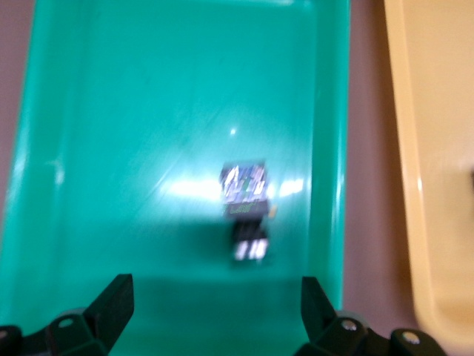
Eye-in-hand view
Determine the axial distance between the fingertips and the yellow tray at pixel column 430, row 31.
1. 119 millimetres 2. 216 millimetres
1

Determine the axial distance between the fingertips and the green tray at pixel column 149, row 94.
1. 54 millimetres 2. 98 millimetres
2

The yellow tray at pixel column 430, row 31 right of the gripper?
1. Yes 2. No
1

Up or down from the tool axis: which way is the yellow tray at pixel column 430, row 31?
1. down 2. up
2

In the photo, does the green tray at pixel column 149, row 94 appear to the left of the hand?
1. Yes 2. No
1

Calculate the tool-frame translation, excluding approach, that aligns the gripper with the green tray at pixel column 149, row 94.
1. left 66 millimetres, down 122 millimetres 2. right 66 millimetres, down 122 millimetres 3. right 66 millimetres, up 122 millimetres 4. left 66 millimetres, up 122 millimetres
4

